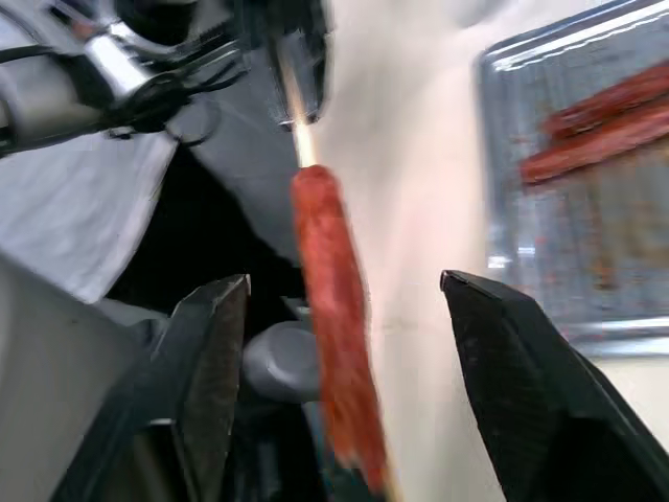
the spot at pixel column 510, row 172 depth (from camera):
25.4 centimetres
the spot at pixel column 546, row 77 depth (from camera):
26.7 centimetres
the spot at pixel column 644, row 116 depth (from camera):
21.4 centimetres
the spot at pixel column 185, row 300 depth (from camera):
7.8 centimetres
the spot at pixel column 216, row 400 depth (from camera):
7.1 centimetres
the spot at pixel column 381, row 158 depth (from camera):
33.4 centimetres
